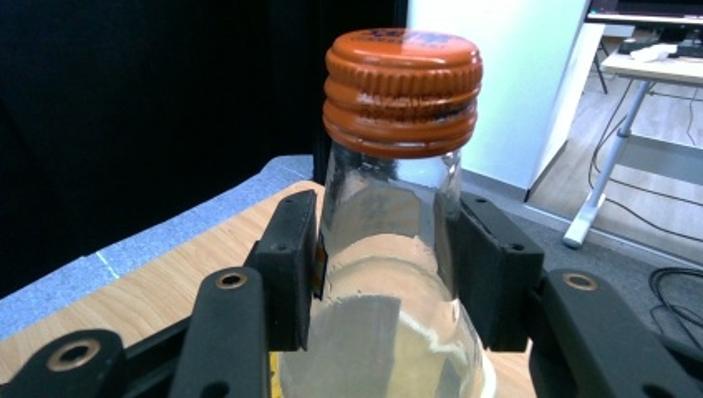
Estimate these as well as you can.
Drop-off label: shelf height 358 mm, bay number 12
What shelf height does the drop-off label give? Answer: The label gives a shelf height of 358 mm.
distance from camera to pixel (128, 174), in metres? No need to be exact. Answer: 1.2
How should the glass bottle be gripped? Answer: Firmly but gently, keeping it upright.
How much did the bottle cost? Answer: I can't tell the bottle's price from this photo.
Does the camera see pixel (596, 189) at a greater distance than pixel (221, 32)? Reply YES or NO. Answer: YES
how far the orange cap located at (403, 88) from pixel (221, 32)
Give it in metres. No need to be exact. Answer: 1.4
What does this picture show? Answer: A robotic gripper with black jaws holds a clear glass bottle with an orange screw cap above a wooden surface, with a dark curtain and a desk in the background.
